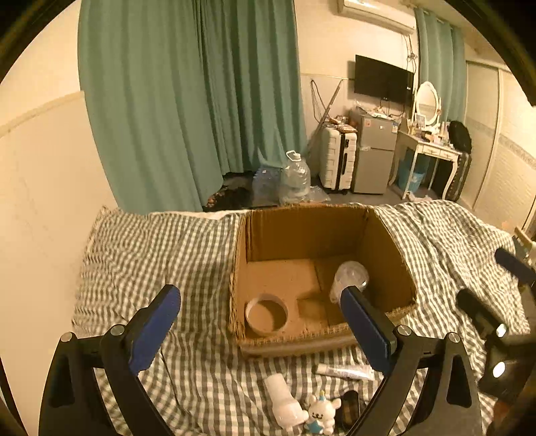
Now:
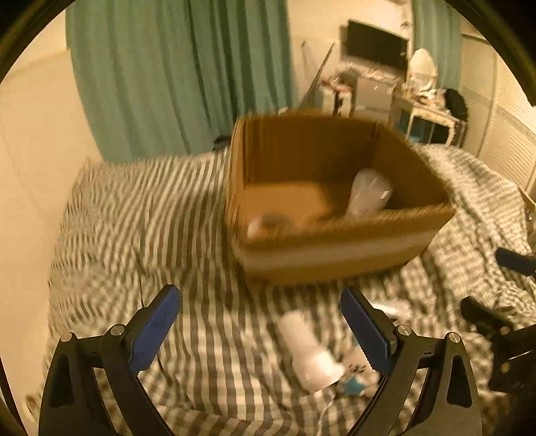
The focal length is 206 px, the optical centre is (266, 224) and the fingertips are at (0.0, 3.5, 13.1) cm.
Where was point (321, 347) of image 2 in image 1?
[294, 398]
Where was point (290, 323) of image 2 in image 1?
[272, 381]
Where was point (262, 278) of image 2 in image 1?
[254, 355]
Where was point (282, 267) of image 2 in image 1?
[268, 351]
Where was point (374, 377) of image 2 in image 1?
[330, 422]
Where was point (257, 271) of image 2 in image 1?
[249, 353]
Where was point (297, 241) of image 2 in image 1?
[278, 344]
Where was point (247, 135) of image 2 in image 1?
[249, 227]
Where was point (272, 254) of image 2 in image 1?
[260, 347]
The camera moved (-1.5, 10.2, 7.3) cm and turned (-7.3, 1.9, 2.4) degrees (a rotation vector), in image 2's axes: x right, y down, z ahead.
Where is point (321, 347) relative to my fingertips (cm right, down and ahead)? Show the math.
In image 1: (294, 398)
Lens distortion: too large to triangulate
Depth ≈ 19.0 cm
Right of the camera ≈ 6.0 cm
Down from the camera ≈ 13.3 cm
From the fingertips = (right, down, depth) - fingertips = (6.0, 13.3, 19.0) - (0.0, 3.5, 13.1) = (6.0, 9.8, 5.9) cm
Between the fingers? no
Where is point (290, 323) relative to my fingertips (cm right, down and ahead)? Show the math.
In image 1: (272, 381)
Lens distortion: too large to triangulate
Depth ≈ 21.6 cm
Right of the camera ≈ 2.8 cm
Down from the camera ≈ 11.2 cm
From the fingertips = (right, down, depth) - fingertips = (2.8, 11.2, 21.6) - (0.0, 3.5, 13.1) = (2.8, 7.7, 8.5) cm
Between the fingers? no
